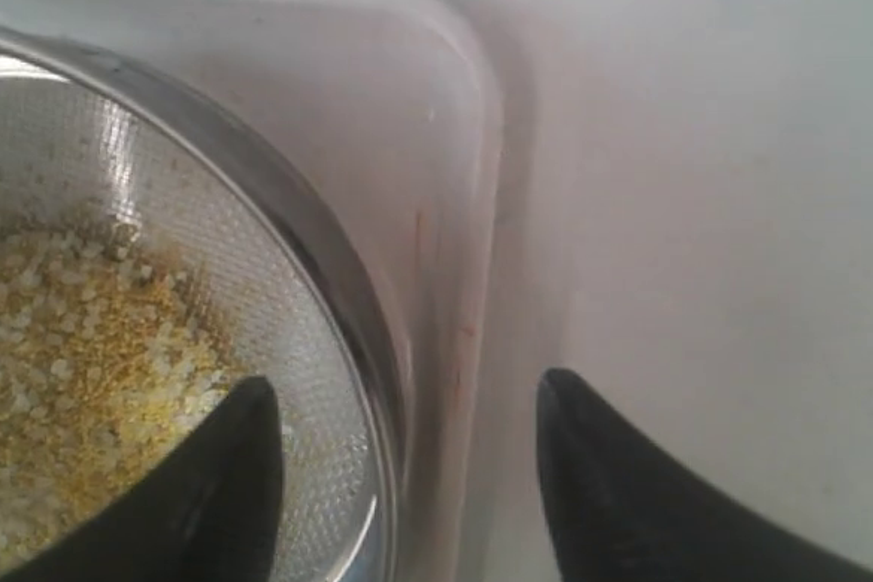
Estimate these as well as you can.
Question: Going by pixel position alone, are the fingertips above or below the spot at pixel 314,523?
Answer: In the camera image, the fingertips are above the spot at pixel 314,523.

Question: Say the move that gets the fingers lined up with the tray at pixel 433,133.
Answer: Adjust 0.9 centimeters right and 3.5 centimeters up.

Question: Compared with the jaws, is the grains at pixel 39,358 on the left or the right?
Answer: Left for the grains at pixel 39,358.

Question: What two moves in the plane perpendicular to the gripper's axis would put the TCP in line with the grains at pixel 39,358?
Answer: The gripper should go 9.8 centimeters left and 2.9 centimeters down.

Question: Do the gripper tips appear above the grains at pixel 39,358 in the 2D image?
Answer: No.

